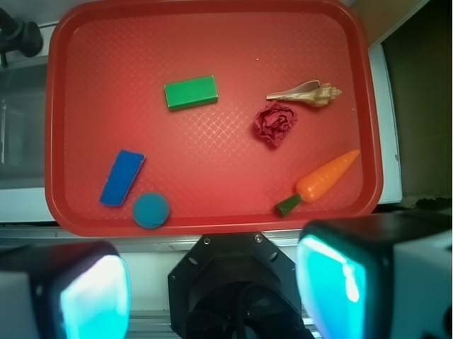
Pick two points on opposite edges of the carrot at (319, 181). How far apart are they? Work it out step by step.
Actual size ≈ 2.9 cm
Opposite edges: (310, 172), (327, 190)
Size in the image = sqrt((327 - 310)^2 + (190 - 172)^2) = 25 px
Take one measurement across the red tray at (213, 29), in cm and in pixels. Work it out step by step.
Actual size ≈ 40.9 cm
Opposite edges: (46, 118), (376, 118)
Size in the image = 376 - 46 = 330 px
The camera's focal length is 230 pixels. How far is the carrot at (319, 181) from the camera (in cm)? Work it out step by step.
Distance from the camera = focal length * actual size / size in the image = 230 * 2.9 / 25 = 26.7 cm
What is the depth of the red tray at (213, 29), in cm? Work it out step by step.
Distance from the camera = focal length * actual size / size in the image = 230 * 40.9 / 330 = 28.5 cm
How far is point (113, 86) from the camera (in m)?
0.290
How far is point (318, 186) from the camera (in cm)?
26.8
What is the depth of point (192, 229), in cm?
26.9
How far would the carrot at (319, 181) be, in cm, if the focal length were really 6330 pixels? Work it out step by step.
Distance from the camera = focal length * actual size / size in the image = 6330 * 2.9 / 25 = 734.3 cm
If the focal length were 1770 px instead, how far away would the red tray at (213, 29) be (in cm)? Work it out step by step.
Distance from the camera = focal length * actual size / size in the image = 1770 * 40.9 / 330 = 219.4 cm
